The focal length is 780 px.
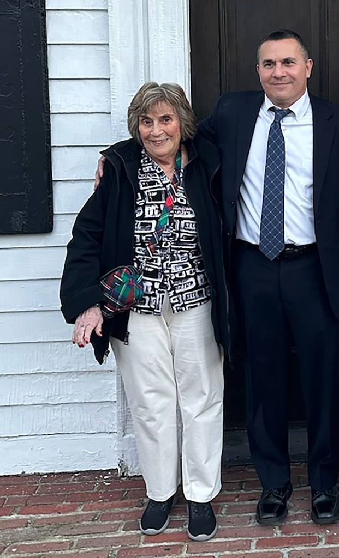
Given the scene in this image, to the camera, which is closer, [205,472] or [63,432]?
[205,472]

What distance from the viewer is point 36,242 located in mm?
3551

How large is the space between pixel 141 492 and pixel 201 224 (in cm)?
133

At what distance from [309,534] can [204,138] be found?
161 cm

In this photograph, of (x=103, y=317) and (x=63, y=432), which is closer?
(x=103, y=317)

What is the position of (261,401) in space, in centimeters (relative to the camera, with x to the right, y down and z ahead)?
(37, 49, 311)

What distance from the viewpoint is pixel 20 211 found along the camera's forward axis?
11.4ft

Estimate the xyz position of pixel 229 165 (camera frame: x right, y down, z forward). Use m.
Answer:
(0.23, -0.44, 3.00)

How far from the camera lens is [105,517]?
326 cm

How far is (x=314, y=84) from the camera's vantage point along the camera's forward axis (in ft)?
11.9

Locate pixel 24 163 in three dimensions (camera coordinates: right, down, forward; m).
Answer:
(-0.64, -0.51, 3.44)

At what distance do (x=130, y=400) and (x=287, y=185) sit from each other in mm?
1035

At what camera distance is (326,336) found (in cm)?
297

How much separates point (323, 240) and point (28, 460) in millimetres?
1796

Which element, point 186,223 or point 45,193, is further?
point 45,193

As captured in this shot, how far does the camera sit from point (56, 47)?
3.42m

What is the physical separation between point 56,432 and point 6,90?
1.59 meters

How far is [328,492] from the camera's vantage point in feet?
10.2

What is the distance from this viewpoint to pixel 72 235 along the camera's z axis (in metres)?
2.97

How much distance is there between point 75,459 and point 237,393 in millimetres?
854

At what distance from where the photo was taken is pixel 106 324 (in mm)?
2971
